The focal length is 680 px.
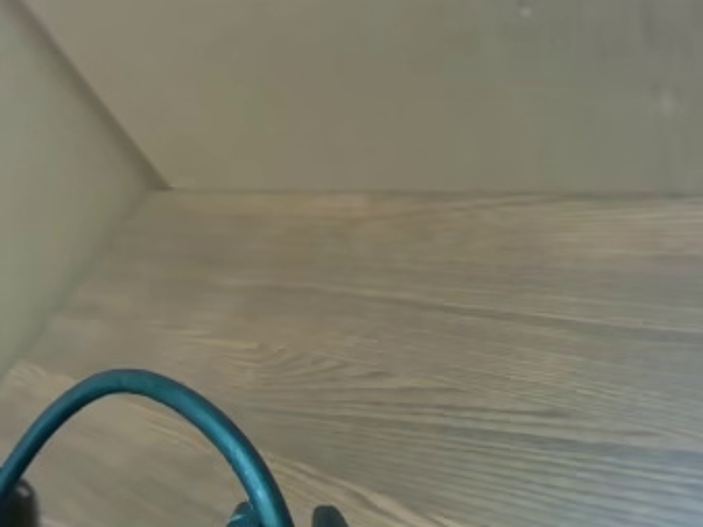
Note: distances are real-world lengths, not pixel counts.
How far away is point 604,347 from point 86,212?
883mm

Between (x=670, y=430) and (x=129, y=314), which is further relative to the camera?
(x=129, y=314)

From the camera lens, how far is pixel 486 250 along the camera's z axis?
29.65 inches

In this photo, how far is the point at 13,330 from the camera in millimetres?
1056

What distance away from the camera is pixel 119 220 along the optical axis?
1.19 m

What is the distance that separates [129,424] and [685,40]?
2.327 feet

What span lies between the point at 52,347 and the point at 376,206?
1.817 feet

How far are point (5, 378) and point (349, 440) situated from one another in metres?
0.66

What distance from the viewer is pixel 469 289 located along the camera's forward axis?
72.3 cm

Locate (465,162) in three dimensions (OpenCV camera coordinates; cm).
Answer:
(13.0, -11.6, 79.5)

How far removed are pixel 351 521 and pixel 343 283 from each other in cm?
30.7

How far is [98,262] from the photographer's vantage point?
3.729 ft

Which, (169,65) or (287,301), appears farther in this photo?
(169,65)

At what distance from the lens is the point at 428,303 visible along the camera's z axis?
734 millimetres

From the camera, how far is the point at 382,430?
0.65 m

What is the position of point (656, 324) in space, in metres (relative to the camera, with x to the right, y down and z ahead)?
(0.263, 0.054, 0.600)

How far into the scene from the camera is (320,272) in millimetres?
852

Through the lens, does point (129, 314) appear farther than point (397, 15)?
Yes

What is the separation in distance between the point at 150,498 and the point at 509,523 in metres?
0.39

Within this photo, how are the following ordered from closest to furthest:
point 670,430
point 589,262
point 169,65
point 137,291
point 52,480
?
point 670,430 → point 589,262 → point 52,480 → point 169,65 → point 137,291

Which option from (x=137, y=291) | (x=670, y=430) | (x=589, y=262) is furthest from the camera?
(x=137, y=291)

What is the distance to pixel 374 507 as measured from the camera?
594 millimetres

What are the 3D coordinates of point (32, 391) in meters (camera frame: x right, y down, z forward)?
(-0.477, 0.190, 0.964)
